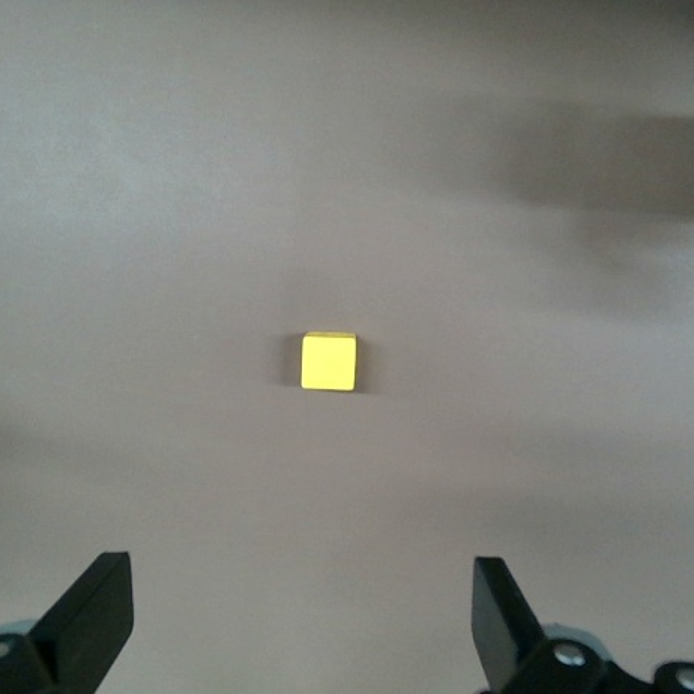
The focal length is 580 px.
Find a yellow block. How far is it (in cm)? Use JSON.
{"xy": [328, 350], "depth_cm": 54.2}
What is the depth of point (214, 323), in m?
0.592
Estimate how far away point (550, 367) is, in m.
0.594
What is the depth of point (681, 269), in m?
0.577
